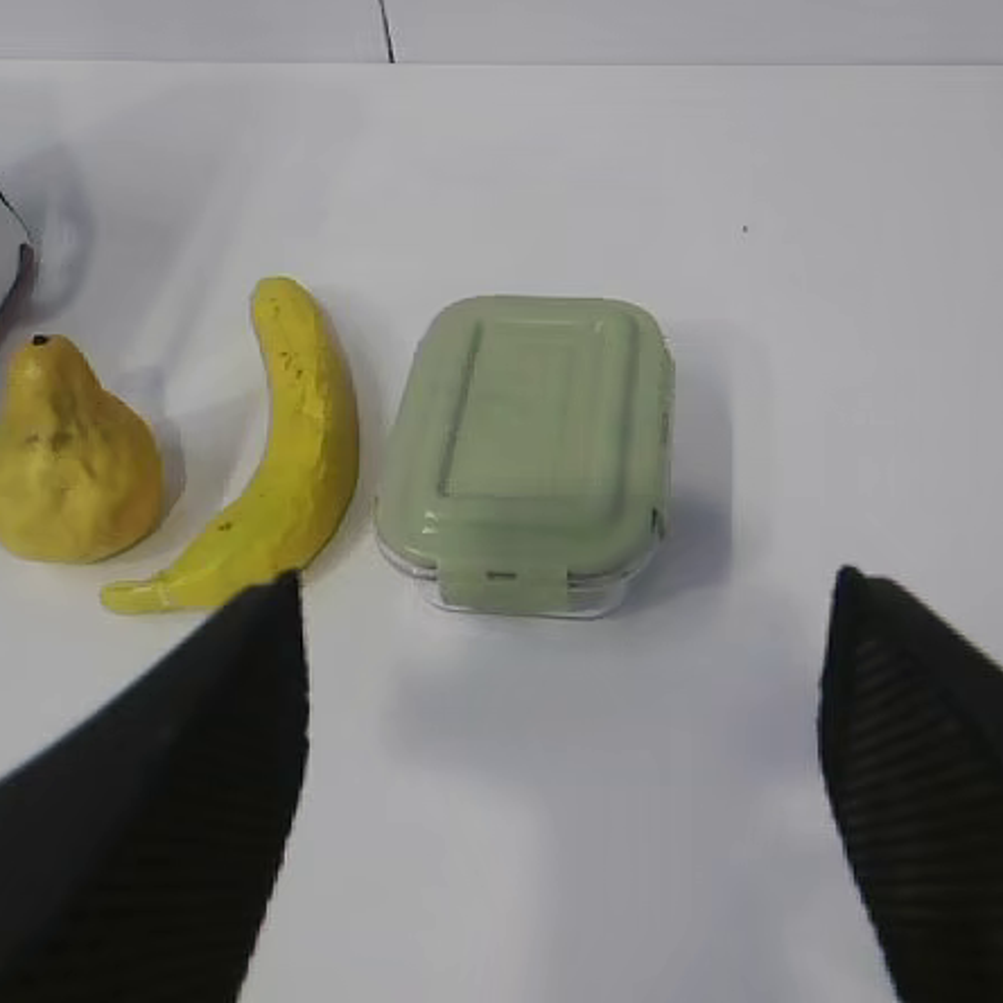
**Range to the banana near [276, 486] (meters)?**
0.434 meters

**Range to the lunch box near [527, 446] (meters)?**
0.410 meters

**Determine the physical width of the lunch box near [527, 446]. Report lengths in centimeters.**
10.6 centimeters

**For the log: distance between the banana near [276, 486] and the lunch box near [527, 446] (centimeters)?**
10.3 centimeters

